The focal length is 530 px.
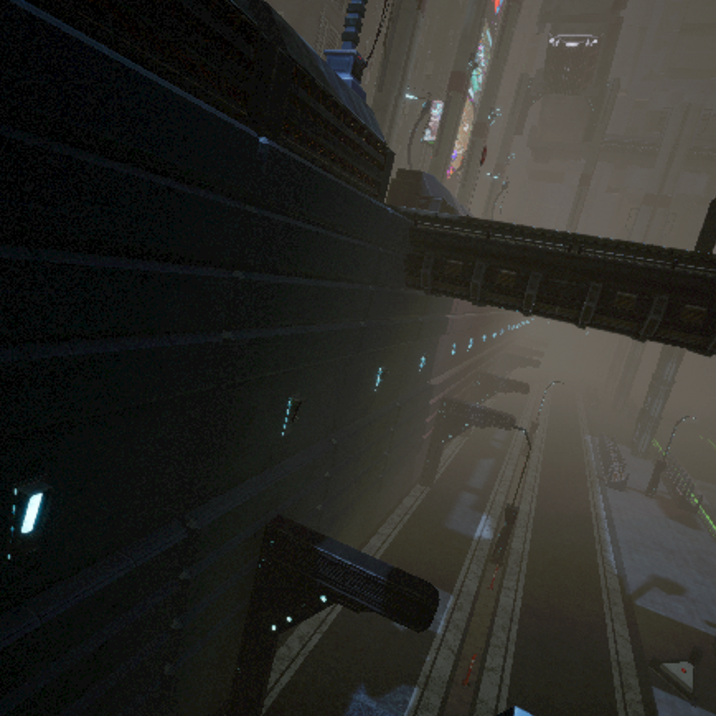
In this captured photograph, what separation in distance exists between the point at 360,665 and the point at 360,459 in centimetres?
561

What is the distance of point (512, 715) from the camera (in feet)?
21.8

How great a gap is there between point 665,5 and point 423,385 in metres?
64.6

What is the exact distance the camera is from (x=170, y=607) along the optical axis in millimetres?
8126

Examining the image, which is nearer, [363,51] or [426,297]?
[426,297]

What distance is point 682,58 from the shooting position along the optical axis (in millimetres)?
63128

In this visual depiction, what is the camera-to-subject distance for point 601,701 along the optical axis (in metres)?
15.8

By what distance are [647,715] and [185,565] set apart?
14.7 meters

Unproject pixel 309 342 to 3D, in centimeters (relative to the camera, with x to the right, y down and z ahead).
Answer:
(-100, -31, 1040)

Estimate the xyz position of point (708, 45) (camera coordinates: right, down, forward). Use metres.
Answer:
(37.11, -33.53, 62.31)

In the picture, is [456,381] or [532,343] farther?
[532,343]

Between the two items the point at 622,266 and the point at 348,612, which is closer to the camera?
the point at 622,266

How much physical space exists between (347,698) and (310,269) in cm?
1081

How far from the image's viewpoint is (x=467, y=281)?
14.6 metres

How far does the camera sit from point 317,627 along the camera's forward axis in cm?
1545

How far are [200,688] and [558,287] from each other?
478 inches

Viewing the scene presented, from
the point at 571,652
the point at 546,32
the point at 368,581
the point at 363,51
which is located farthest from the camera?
the point at 546,32

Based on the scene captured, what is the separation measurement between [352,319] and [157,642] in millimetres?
7610

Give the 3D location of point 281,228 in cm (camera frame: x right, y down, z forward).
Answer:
(-123, -203, 822)

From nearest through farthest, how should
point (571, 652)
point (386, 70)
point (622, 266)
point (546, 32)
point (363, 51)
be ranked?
1. point (622, 266)
2. point (571, 652)
3. point (386, 70)
4. point (363, 51)
5. point (546, 32)

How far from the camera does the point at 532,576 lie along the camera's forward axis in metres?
21.9

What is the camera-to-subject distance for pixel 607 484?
36079 mm

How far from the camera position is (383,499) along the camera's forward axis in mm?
22314
